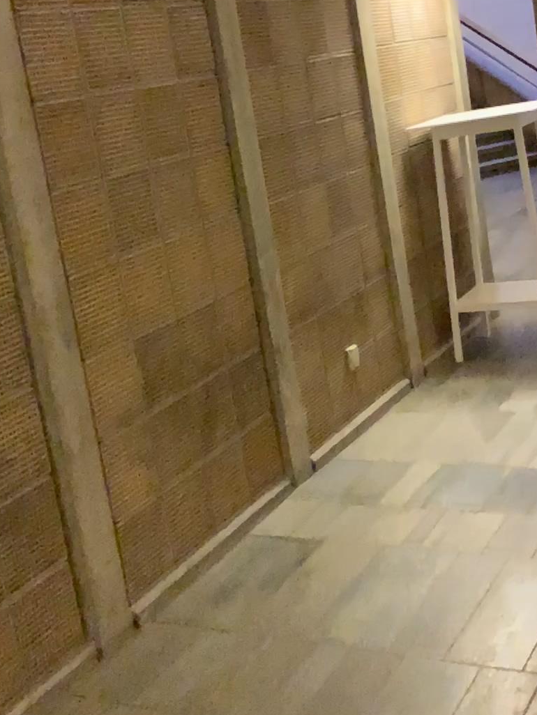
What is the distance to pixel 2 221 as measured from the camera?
2.91 meters

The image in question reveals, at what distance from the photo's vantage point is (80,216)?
321 centimetres

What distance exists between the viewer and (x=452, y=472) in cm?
414

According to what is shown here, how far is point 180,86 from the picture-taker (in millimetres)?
3681

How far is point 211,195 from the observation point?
151 inches

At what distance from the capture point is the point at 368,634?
311cm

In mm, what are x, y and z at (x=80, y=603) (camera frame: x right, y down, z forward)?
(-530, 690, 3187)

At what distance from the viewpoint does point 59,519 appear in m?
3.11

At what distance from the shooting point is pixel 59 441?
3.11m

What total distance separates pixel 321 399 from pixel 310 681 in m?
1.73

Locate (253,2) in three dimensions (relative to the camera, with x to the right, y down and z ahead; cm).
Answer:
(-5, -134, 411)

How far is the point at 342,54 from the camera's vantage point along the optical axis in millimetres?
4817

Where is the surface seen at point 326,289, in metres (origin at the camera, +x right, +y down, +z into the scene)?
(0.24, -0.28, 4.58)
